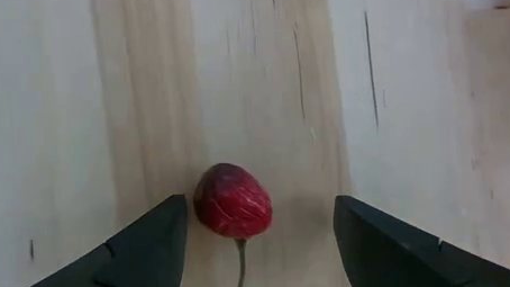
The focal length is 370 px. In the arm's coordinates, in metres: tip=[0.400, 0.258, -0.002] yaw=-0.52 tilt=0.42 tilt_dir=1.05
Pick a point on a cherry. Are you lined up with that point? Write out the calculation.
Cherry: pixel (231, 200)
Where the gripper would land: (271, 209)
Error right in the image ≈ -0.011 m
Error up in the image ≈ 0.004 m
Image right, in the arm's axes = (cos(yaw), sin(yaw)) = (cos(-0.52), sin(-0.52)) = (0.868, -0.497)
Image up, in the arm's axes = (-sin(yaw), cos(yaw)) = (0.497, 0.868)
Move = error right × image right + error up × image up = -0.011 × (0.868, -0.497) + 0.004 × (0.497, 0.868) = (-0.008, 0.009) m
New position = tip + move = (0.400, 0.258) + (-0.008, 0.009) = (0.392, 0.267) m
Distance to move = √((-0.008)² + 0.009²) = 0.012 m
Lined up (within 0.02 m)? 0.012 < 0.02, so yes
